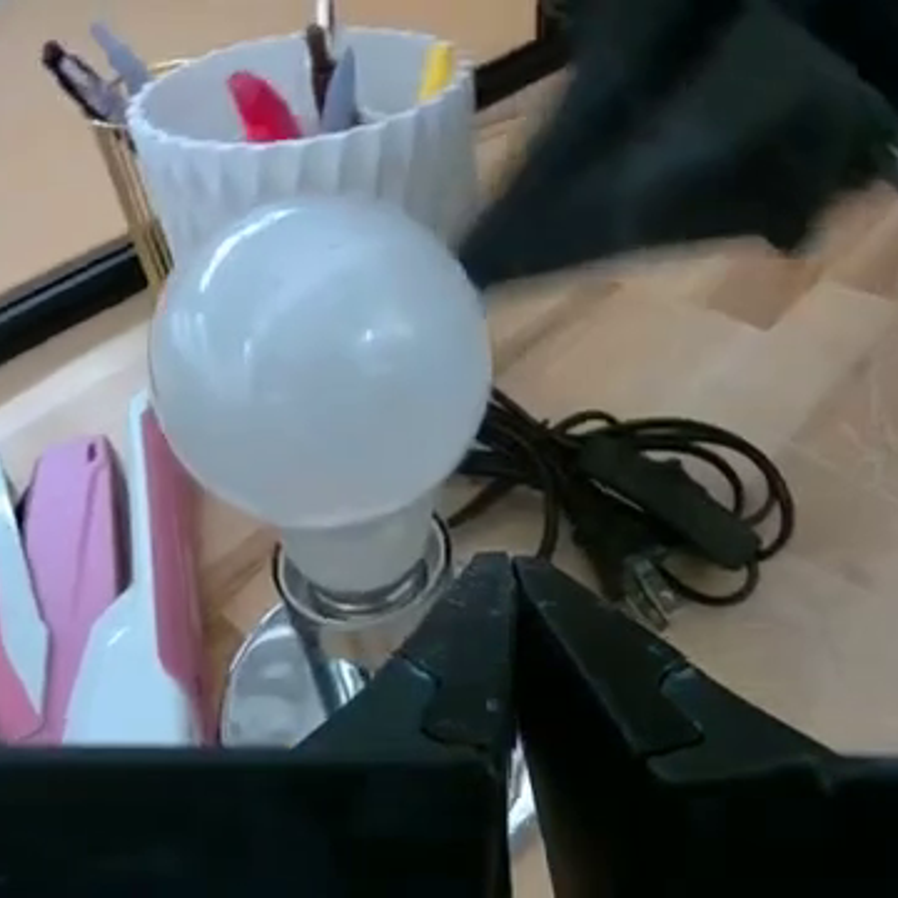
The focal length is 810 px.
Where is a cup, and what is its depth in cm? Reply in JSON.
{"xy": [397, 160], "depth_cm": 24.5}
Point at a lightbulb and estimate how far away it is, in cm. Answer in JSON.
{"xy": [320, 337], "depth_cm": 12.6}
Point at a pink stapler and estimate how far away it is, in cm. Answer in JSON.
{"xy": [71, 562], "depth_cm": 24.7}
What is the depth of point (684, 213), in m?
0.176
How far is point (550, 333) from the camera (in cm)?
36.3
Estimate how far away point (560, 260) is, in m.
0.180
